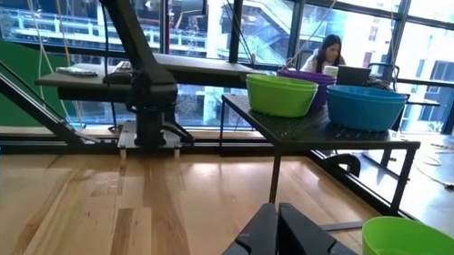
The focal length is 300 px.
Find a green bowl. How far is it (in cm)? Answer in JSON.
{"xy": [408, 249], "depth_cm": 38.6}
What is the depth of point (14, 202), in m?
0.41
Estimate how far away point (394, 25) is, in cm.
371.0
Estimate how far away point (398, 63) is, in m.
4.08
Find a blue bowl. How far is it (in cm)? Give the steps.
Pixel: (361, 112)
Opposite edges: (328, 110), (401, 110)
Size in the image = 401 - 328 = 73 px
Real size: about 10.4 cm
Depth = focal length * real size / size in the image = 300 * 10.4 / 73 = 42.7 cm
